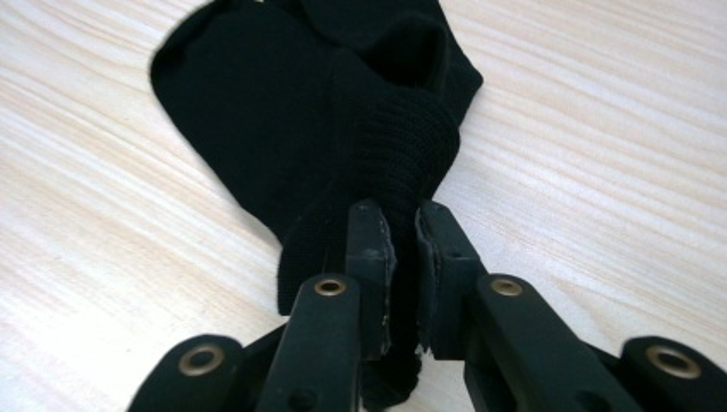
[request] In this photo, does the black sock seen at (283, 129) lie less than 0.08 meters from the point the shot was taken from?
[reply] No
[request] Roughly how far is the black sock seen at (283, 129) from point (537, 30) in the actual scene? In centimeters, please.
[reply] Around 15.5 centimeters.
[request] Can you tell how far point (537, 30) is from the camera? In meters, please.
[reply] I'd estimate 0.212 meters.
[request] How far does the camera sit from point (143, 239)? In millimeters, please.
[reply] 168 millimeters or so.
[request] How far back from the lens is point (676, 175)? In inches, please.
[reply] Roughly 7.1 inches from the viewpoint.
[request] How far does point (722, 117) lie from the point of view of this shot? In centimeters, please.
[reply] The depth is 19.1 centimeters.
